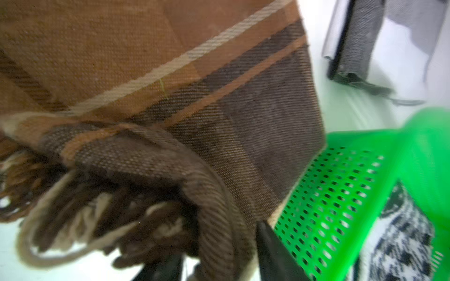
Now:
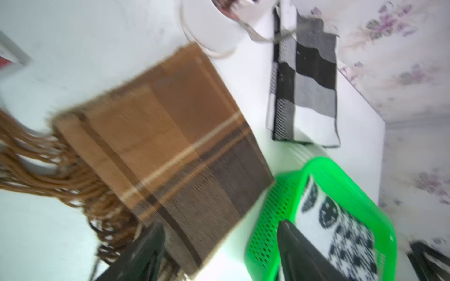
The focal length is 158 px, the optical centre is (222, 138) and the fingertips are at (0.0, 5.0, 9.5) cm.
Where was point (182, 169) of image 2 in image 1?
[166, 100]
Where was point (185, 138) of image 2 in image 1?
[173, 33]
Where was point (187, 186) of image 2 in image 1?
[173, 133]
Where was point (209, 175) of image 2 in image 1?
[219, 119]
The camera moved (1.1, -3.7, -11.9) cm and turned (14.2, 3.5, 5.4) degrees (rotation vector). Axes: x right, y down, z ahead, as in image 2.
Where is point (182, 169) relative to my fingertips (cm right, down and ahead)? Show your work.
Same point in image 1: (166, 100)
Lens distortion: small
Corrected for the turn = (166, 100) rotated by (-14.2, -3.5, -5.4) degrees = (155, 145)
Parallax in x = 155 - 182 = -27 px
Pixels from centre = 155 - 222 = -67 px
Depth = (focal length * move right - pixels from centre * move ahead) / parallax = (158 * 1.1 - (-67) * (-11.9)) / (-27) = (173.8 - 797.3) / (-27) = -623.5 / (-27) = 23.1 cm
Right of the camera ≈ -5.9 cm
Down from the camera ≈ 4.2 cm
Offset = (right, down, depth) - fingertips = (-5.9, 4.2, 23.1) - (0.0, 5.0, 9.5) = (-5.9, -0.8, 13.6) cm
Is that point where the fingertips would close? no
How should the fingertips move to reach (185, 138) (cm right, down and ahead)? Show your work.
Same point in image 1: (173, 33)
Lens distortion: small
Corrected for the turn = (173, 33) rotated by (-14.2, -3.5, -5.4) degrees = (161, 86)
Parallax in y = 86 - 138 = -52 px
Pixels from centre = 86 - 138 = -52 px
Depth = (focal length * move down - pixels from centre * move ahead) / parallax = (158 * (-3.7) - (-52) * (-11.9)) / (-52) = (-584.6 - 618.8) / (-52) = -1203.4 / (-52) = 23.1 cm
Right of the camera = (x - centre x) * depth / focal length = (185 - 222) * 23.1 / 158 = -5.4 cm
Down from the camera = (y - centre y) * depth / focal length = (138 - 138) * 23.1 / 158 = 0.0 cm
Offset = (right, down, depth) - fingertips = (-5.4, 0.0, 23.1) - (0.0, 5.0, 9.5) = (-5.4, -5.0, 13.6) cm
Is that point where the fingertips would close? no
